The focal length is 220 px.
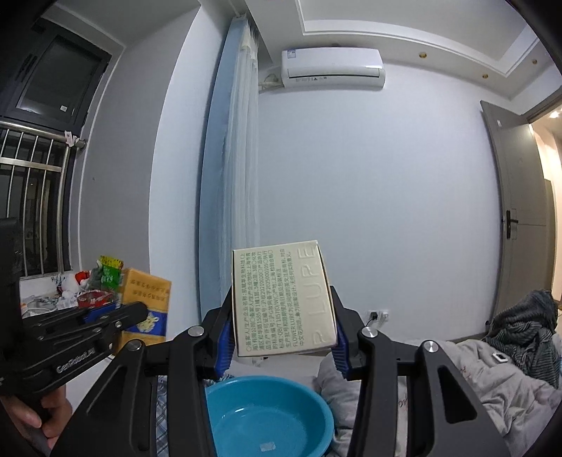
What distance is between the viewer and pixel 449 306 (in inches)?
48.22

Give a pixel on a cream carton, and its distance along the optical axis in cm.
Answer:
(283, 299), 8.2 cm

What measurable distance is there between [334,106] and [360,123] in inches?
9.54

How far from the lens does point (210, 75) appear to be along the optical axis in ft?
3.29

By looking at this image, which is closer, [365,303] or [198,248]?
[198,248]

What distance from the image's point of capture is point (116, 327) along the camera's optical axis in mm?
115

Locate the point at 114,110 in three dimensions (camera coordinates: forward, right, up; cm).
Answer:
(75.4, -87.8, 65.8)

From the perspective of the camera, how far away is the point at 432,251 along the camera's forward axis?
1.27 meters

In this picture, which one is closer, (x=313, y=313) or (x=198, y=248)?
(x=313, y=313)

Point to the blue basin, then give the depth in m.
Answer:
(269,415), 0.451 m

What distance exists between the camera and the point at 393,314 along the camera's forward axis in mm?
1343

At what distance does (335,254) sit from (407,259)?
534 mm

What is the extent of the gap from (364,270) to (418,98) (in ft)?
4.88

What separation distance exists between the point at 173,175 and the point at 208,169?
193 mm

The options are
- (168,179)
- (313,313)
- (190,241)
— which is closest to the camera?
(313,313)

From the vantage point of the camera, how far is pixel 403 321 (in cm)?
132.3

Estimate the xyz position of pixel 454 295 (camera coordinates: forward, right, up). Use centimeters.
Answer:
(121.5, 136.1, -47.7)

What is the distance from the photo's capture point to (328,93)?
1.42 meters

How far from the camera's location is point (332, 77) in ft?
4.27
